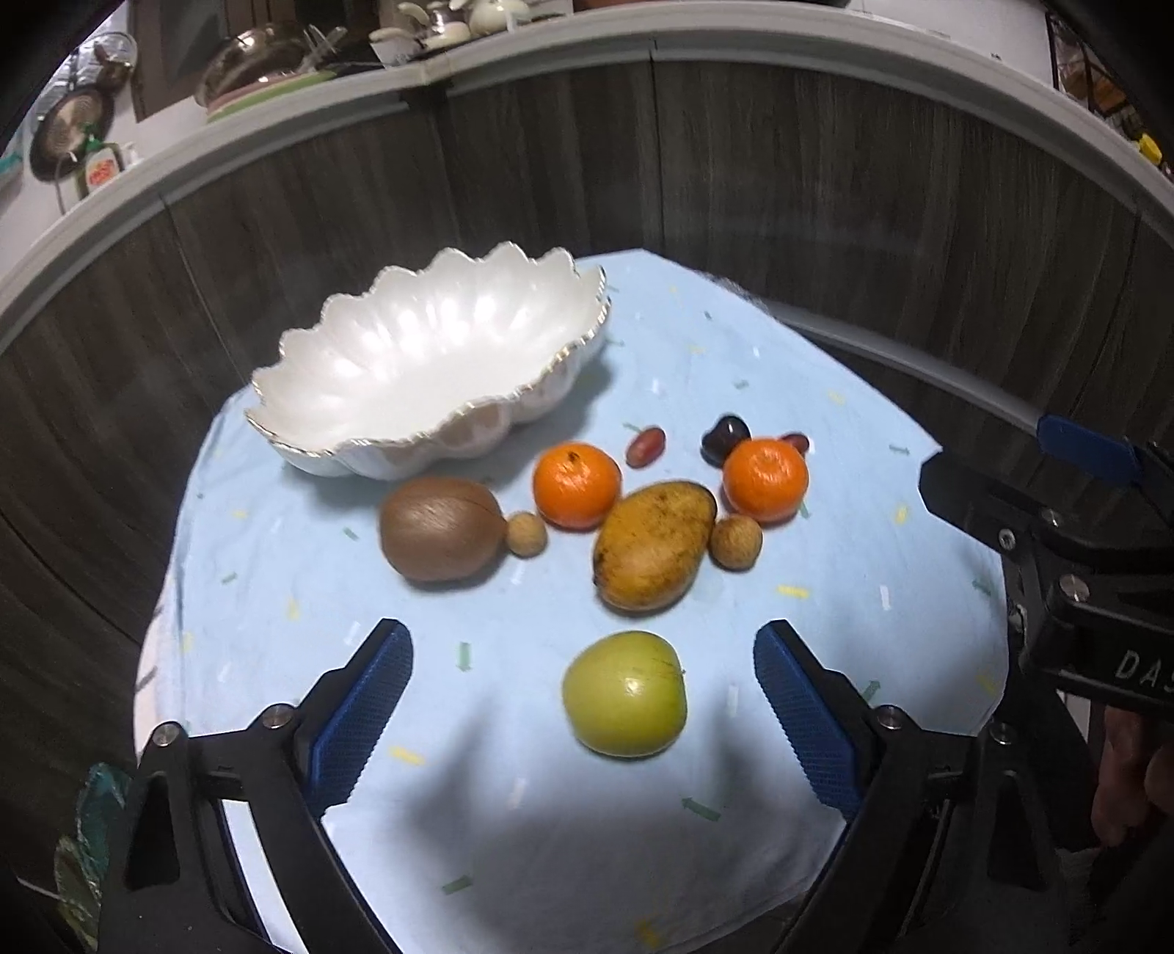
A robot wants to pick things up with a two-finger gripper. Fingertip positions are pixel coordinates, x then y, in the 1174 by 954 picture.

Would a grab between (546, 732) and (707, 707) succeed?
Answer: Yes

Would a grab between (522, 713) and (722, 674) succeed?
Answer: Yes

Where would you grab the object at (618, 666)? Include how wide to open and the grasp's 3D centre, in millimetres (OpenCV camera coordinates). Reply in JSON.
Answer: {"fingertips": [[542, 710], [707, 695]], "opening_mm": 65, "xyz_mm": [17, 80, 162]}

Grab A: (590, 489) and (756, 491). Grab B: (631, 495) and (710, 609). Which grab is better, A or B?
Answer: B

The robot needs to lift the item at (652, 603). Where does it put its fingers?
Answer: [[583, 572], [774, 568]]

